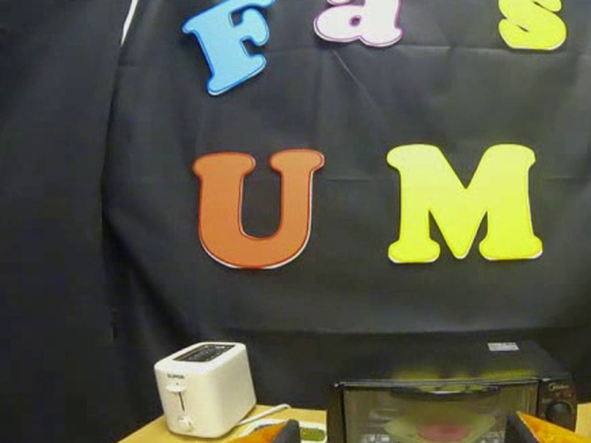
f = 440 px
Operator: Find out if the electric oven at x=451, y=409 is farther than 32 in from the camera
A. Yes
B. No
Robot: B
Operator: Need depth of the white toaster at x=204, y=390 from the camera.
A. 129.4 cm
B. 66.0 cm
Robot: B
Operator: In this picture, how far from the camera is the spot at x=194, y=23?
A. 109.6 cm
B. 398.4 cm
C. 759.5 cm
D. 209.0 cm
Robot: A
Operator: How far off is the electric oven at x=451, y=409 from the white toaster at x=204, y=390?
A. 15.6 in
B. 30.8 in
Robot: A
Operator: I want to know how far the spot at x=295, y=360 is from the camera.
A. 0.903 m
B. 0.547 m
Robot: A
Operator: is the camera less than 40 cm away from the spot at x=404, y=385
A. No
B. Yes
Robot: A
